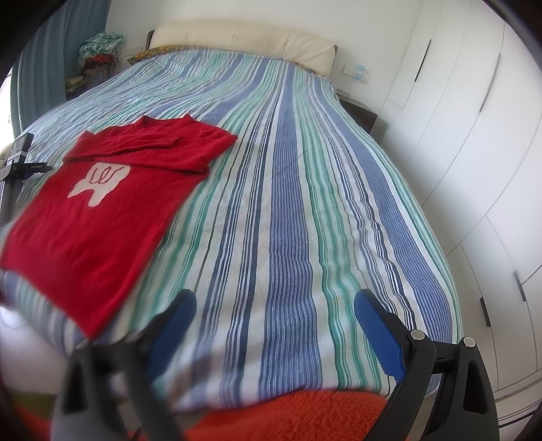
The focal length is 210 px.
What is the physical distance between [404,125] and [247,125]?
1.498 metres

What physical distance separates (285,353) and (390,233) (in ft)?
0.889

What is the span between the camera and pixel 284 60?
1.211 m

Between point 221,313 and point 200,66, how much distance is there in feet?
5.239

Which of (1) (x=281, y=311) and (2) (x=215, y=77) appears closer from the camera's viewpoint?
(1) (x=281, y=311)

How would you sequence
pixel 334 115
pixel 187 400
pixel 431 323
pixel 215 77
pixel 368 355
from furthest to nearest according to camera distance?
pixel 215 77, pixel 334 115, pixel 431 323, pixel 368 355, pixel 187 400

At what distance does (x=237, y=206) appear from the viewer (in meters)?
0.289

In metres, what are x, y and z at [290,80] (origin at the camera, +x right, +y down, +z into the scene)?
(0.109, -0.996, 1.116)

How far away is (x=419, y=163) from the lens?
112.8 cm

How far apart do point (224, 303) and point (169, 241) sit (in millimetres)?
104

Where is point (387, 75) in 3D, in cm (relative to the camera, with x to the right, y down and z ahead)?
(109.5, -149.2, 135.2)

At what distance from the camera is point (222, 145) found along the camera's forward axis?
0.383 meters

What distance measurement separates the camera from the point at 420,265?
26.9cm

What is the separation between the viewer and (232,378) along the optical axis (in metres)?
0.140

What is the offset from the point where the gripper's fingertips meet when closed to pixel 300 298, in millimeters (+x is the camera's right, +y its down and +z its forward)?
(28, 36, 87)

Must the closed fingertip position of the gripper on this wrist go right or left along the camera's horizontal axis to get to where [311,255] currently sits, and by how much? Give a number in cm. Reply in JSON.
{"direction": "right", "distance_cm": 4.7}

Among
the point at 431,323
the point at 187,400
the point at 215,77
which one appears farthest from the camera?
the point at 215,77

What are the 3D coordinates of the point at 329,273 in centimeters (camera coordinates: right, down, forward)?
(6.9, 5.3, 24.8)

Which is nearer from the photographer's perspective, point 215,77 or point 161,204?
point 161,204

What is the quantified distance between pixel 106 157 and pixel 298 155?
41.3 centimetres

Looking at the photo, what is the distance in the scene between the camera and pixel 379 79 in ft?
4.615

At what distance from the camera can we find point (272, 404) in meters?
0.125

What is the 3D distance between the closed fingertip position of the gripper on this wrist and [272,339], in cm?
7.3

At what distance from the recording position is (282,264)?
24.1 cm

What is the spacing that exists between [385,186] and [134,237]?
1.530 feet

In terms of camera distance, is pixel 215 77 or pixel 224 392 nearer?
pixel 224 392

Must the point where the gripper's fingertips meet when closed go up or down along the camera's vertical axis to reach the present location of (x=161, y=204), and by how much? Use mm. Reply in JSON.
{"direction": "up", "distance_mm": 72}
